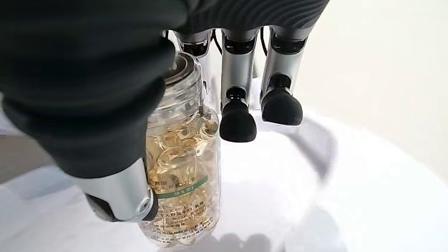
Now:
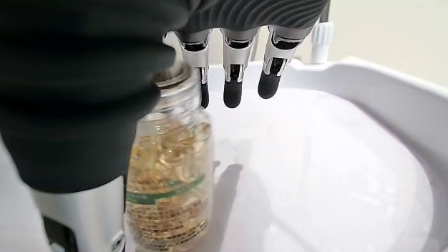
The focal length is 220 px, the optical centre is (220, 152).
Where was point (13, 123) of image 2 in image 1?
on the gripper
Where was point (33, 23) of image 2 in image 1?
on the gripper
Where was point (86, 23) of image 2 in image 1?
on the gripper
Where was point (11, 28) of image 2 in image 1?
on the gripper
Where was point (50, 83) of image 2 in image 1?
on the gripper
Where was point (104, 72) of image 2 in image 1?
on the gripper
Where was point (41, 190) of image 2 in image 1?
on the gripper
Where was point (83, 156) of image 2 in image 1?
on the gripper
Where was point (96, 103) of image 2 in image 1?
on the gripper
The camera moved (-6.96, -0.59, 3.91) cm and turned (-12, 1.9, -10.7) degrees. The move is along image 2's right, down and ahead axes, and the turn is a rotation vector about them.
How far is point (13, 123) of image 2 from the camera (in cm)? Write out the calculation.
In image 1: it moves with the camera, so can't triangulate
Depth ≈ 4.2 cm
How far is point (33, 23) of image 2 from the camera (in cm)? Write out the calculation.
In image 1: it moves with the camera, so can't triangulate
Depth ≈ 3.6 cm
